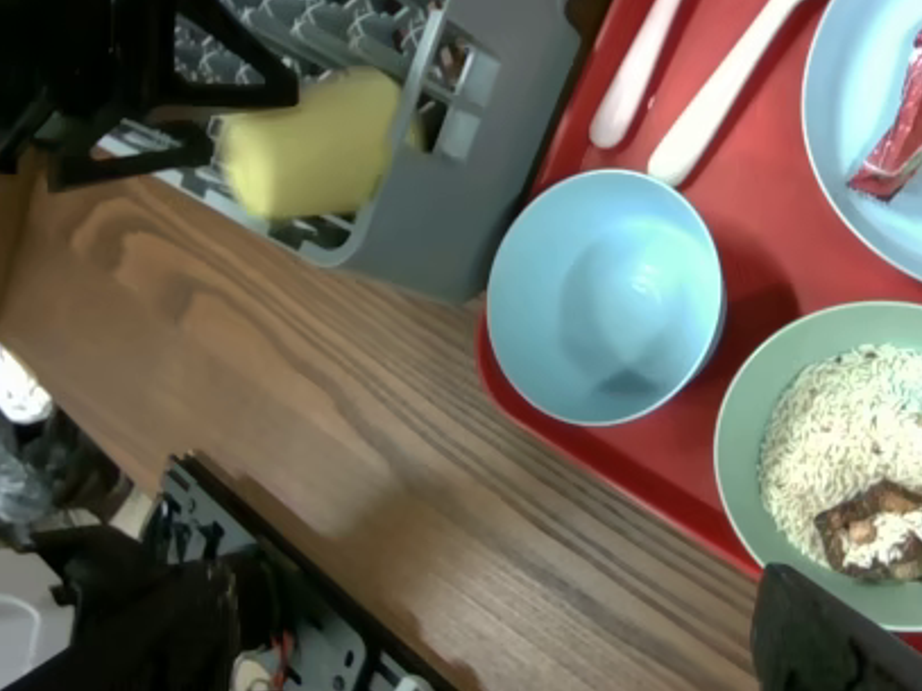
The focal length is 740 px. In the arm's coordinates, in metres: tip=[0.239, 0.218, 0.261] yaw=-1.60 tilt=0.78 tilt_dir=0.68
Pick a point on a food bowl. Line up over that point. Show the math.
Food bowl: pixel (732, 465)
Where the gripper would land: (820, 480)
Error right in the picture ≈ -0.031 m
Error up in the picture ≈ 0.006 m
Picture right, in the arm's axes = (cos(yaw), sin(yaw)) = (cos(-1.60), sin(-1.60)) = (-0.029, -1.000)
Picture up, in the arm's axes = (-sin(yaw), cos(yaw)) = (1.000, -0.029)
Move = error right × picture right + error up × picture up = -0.031 × (-0.029, -1.000) + 0.006 × (1.000, -0.029) = (0.007, 0.031) m
New position = tip + move = (0.239, 0.218) + (0.007, 0.031) = (0.246, 0.249) m
Distance to move = √(0.007² + 0.031²) = 0.032 m
Lined up already (within 0.02 m)? 0.032 ≥ 0.02, so no
